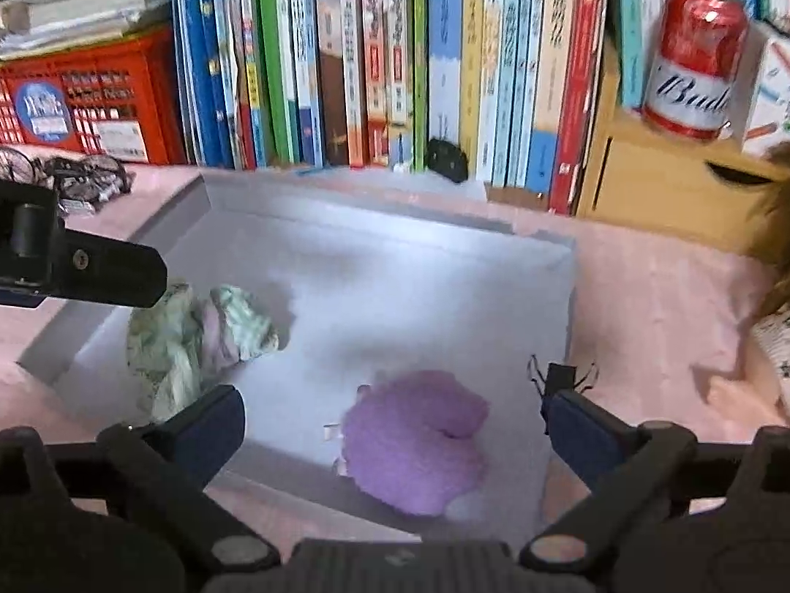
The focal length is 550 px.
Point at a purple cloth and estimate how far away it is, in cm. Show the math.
Pixel: (415, 440)
Opposite edges: (342, 438), (477, 446)
Size in pixels = √((477 - 342)² + (446 - 438)²) = 135 px
Physical size ≈ 6.4 cm
Depth = focal length · physical size / size in pixels = 550 · 6.4 / 135 = 26.1 cm
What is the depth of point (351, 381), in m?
0.305
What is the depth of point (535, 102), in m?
0.428
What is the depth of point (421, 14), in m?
0.406
